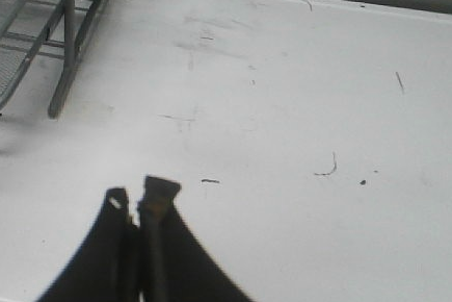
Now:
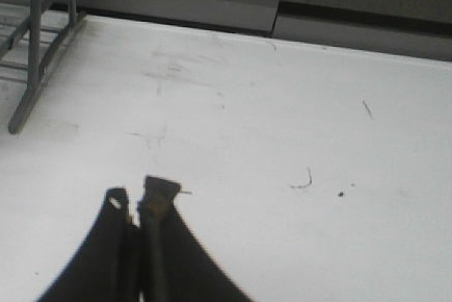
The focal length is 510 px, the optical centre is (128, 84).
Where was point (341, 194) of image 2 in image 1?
[363, 182]
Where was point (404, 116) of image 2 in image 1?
[437, 89]
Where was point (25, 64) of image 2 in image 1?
[61, 41]
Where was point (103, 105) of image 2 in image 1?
[136, 83]
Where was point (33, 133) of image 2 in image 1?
[71, 117]
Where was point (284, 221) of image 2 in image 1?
[305, 212]
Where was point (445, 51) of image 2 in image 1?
out of view
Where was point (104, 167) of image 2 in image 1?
[137, 153]
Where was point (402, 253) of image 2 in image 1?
[415, 246]
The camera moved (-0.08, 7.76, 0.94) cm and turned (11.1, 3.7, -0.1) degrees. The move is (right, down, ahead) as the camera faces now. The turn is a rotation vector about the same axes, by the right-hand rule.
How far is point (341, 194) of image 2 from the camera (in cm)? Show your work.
In image 1: (363, 182)
Lens distortion: small
With the camera's turn undone = (363, 182) rotated by (-11.1, -3.7, 0.1) degrees = (336, 286)
Parallax in y = 286 − 194 = 92 px
Pixels from centre = 286 − 84 = 202 px
Depth = (focal length × move down − pixels from centre × move ahead) / parallax = (510 × 7.76 − 202 × 0.94) / 92 = (3957.6 − 189.88) / 92 = 3767.72 / 92 = 41.0 cm
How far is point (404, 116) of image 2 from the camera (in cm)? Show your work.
In image 1: (437, 89)
Lens distortion: small
With the camera's turn undone = (437, 89) rotated by (-11.1, -3.7, 0.1) degrees = (399, 188)
Parallax in y = 188 − 116 = 72 px
Pixels from centre = 188 − 84 = 104 px
Depth = (focal length × move down − pixels from centre × move ahead) / parallax = (510 × 7.76 − 104 × 0.94) / 72 = (3957.6 − 97.76) / 72 = 3859.84 / 72 = 53.6 cm
